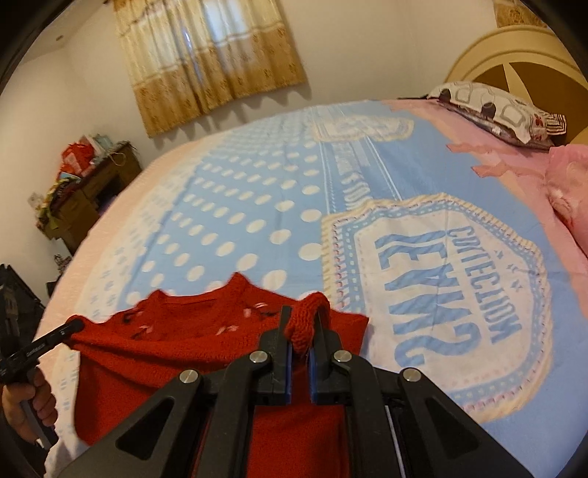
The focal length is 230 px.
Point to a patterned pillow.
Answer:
[495,107]

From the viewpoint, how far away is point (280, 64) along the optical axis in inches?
50.52

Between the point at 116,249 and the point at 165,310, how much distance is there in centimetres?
35.9

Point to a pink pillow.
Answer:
(569, 183)

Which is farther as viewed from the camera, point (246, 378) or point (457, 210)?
point (457, 210)

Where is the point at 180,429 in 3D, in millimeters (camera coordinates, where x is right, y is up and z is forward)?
(-31, -48, 42)

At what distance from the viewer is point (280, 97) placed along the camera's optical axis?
5.041ft

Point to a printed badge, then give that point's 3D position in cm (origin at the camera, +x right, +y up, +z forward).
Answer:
(441,294), at (15.8, -4.4, 20.6)

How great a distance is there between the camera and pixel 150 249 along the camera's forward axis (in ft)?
1.322

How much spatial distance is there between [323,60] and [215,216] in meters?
1.725

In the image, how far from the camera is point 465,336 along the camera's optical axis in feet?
0.548

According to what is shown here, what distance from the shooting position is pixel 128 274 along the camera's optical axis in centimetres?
36.5

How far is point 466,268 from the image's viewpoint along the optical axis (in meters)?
0.215

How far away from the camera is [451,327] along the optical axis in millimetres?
179

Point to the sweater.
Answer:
[176,342]

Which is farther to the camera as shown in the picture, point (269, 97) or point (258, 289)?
point (269, 97)

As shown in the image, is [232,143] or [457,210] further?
[232,143]

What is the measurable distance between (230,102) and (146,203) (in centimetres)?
147.7

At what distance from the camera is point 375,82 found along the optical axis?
4.499 ft

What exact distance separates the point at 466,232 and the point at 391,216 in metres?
0.116

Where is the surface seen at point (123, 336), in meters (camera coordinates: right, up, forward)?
(-0.257, -0.124, 0.249)
